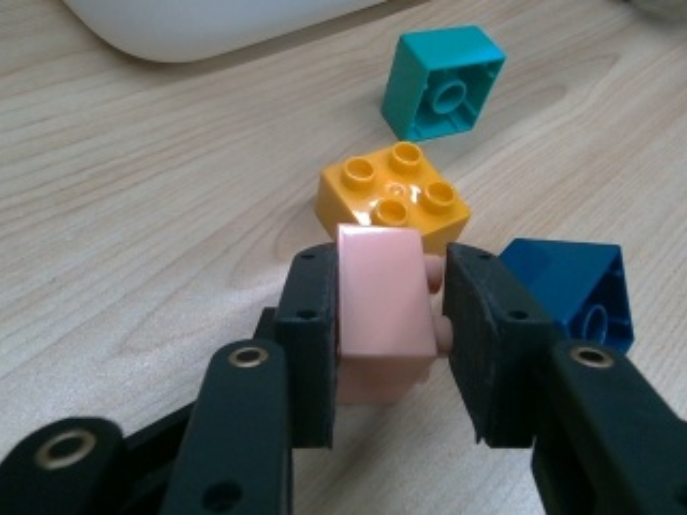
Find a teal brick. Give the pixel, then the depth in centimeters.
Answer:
(443,84), 15.5 centimeters

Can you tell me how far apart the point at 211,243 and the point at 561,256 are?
0.314 ft

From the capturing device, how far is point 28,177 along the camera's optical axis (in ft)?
0.450

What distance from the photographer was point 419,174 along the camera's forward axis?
13.3 cm

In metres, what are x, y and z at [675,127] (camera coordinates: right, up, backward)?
(0.145, 0.057, -0.201)

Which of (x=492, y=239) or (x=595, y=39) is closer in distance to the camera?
(x=492, y=239)

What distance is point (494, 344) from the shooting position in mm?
73

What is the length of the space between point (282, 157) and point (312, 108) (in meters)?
0.029

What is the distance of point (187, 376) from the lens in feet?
0.369

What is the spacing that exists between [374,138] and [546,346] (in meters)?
0.114

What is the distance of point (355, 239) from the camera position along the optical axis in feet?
0.316

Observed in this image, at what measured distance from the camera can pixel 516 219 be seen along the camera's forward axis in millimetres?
157

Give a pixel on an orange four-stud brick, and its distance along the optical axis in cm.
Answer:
[391, 198], 12.3 cm

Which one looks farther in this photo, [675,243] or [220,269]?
[675,243]

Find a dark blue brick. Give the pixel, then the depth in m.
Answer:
[569,282], 0.111 m

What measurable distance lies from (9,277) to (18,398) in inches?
1.29

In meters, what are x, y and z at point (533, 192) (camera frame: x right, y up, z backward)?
(0.068, 0.023, -0.166)

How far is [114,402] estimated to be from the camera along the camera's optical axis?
107 millimetres

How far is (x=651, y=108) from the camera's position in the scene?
0.207 meters

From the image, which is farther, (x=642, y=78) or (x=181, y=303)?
(x=642, y=78)

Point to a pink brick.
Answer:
[383,307]
